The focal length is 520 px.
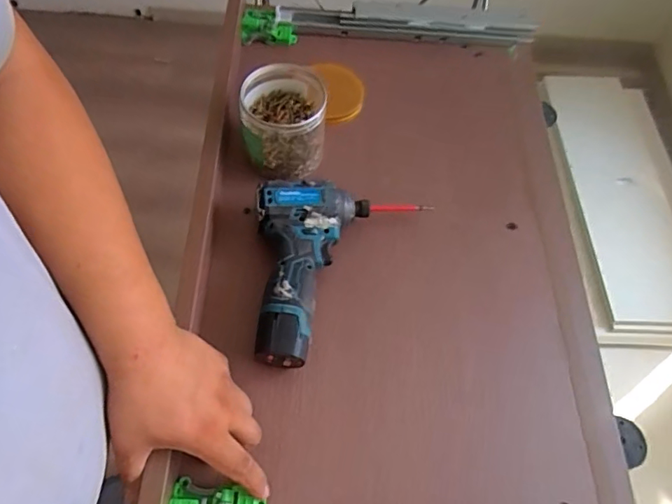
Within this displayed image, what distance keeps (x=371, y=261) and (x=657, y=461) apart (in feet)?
4.701

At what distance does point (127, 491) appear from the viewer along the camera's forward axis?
42.2 centimetres

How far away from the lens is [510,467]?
1.731 ft

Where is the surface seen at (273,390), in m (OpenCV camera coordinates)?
(-0.064, 0.140, 0.524)

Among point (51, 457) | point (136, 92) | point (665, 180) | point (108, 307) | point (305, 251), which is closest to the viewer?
point (51, 457)

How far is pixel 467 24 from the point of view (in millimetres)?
812

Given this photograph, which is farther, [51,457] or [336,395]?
[336,395]

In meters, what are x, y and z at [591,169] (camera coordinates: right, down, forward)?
(0.841, -0.275, 1.743)

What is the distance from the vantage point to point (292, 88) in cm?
64.3

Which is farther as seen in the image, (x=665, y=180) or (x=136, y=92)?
(x=136, y=92)

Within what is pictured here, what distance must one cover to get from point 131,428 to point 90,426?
0.103 ft

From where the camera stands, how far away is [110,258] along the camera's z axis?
0.381 metres

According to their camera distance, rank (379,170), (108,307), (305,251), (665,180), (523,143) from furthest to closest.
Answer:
1. (665,180)
2. (379,170)
3. (523,143)
4. (305,251)
5. (108,307)

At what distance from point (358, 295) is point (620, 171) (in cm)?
141.6

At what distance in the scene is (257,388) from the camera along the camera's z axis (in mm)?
524

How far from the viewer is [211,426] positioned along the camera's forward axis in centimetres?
42.0

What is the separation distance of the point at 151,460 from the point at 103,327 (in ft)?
0.401

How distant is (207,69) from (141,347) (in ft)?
6.165

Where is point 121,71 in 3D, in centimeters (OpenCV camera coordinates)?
(-87.0, -73.4, 207.2)

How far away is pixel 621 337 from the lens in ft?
4.938

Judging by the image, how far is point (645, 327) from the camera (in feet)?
4.887

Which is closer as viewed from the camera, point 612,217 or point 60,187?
point 60,187

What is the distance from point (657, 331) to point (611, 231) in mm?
407
